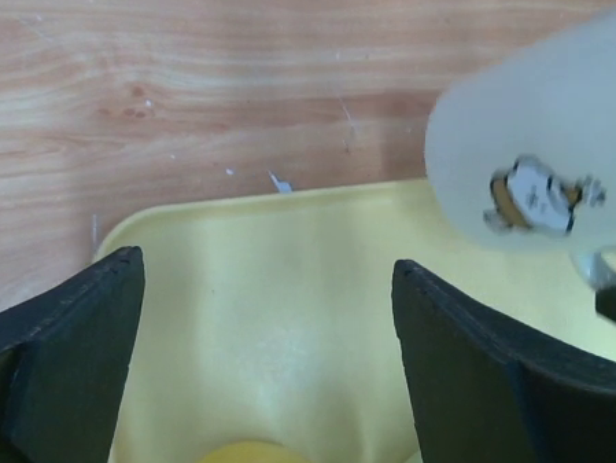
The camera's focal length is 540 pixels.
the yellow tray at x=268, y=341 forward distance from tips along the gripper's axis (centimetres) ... 3.2
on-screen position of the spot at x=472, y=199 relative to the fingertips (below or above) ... above
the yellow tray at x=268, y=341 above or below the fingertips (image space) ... below
